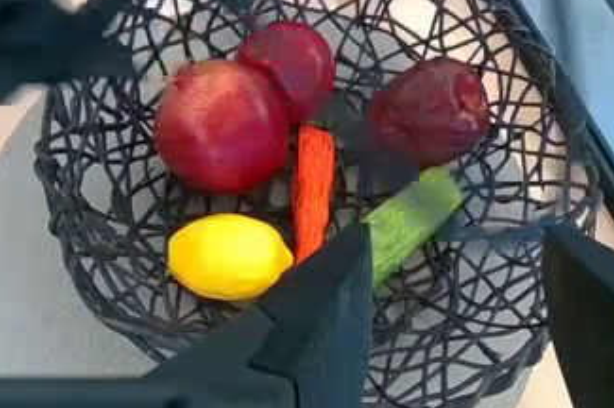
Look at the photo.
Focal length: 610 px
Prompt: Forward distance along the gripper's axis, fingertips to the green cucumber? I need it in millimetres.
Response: 257

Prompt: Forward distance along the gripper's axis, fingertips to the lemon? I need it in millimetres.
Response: 211

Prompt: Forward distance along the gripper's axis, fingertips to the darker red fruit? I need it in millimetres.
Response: 290

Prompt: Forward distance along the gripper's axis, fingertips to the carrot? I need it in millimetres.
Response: 265

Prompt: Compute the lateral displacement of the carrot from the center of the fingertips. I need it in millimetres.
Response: left: 60

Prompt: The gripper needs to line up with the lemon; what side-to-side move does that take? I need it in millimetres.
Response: left: 103

